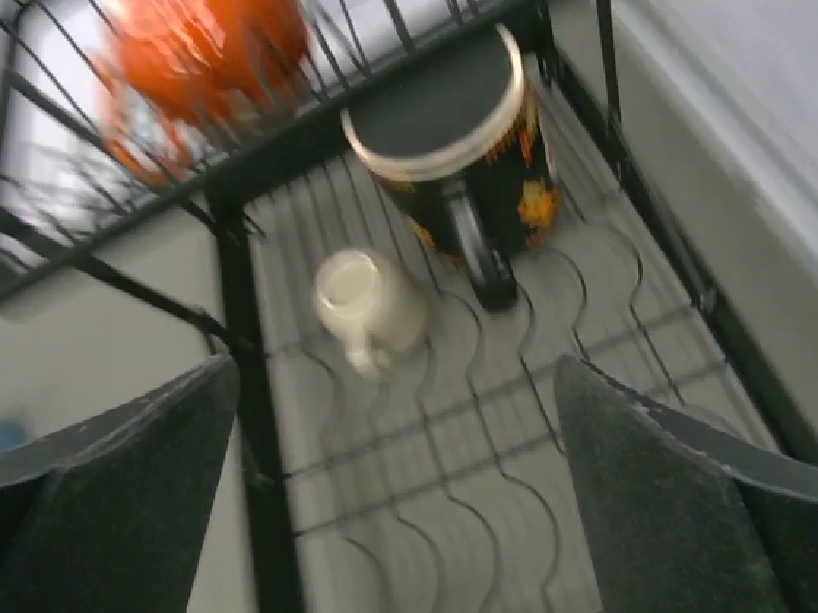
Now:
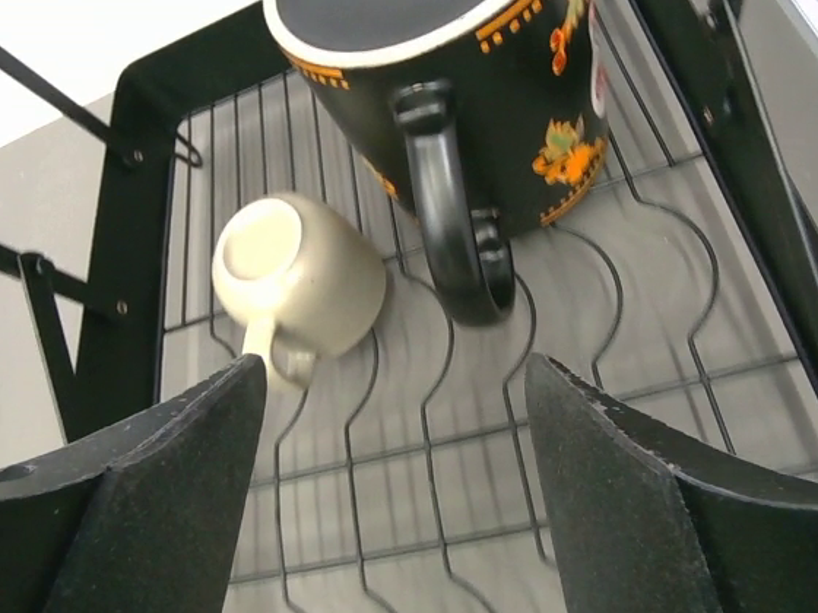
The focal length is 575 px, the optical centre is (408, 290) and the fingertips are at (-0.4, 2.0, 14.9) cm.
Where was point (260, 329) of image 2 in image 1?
[356, 339]
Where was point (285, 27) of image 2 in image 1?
[365, 149]
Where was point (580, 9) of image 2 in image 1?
[534, 121]
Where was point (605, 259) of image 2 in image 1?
[571, 262]
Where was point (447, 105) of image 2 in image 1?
[466, 182]
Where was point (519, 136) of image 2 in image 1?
[508, 194]
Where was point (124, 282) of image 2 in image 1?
[240, 323]
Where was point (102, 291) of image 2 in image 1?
[231, 331]
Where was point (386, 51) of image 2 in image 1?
[430, 157]
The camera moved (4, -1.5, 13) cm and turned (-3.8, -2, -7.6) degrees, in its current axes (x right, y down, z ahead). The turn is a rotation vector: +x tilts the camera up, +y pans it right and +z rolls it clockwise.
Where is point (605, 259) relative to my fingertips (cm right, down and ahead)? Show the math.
Same point in image 1: (571, 262)
Lens distortion: small
Corrected for the turn = (571, 262) rotated by (3.8, 2, 7.6) degrees = (598, 247)
Disparity in y = 247 - 259 = -12 px
Pixels from centre = 247 - 290 = -43 px
Depth = (focal length × move down - pixels from centre × move ahead) / disparity = (575 × (-1.5) - (-43) × 13) / (-12) = (-862.5 - (-559)) / (-12) = -303.5 / (-12) = 25.3 cm
Right of the camera = (x - centre x) × depth / focal length = (605 - 408) × 25.3 / 575 = 8.7 cm
Down from the camera = (y - centre y) × depth / focal length = (259 - 290) × 25.3 / 575 = -1.4 cm
Offset = (right, down, depth) - fingertips = (8.7, -1.4, 25.3) - (-0.4, 2.0, 14.9) = (9.1, -3.4, 10.4) cm
Between the fingers? no
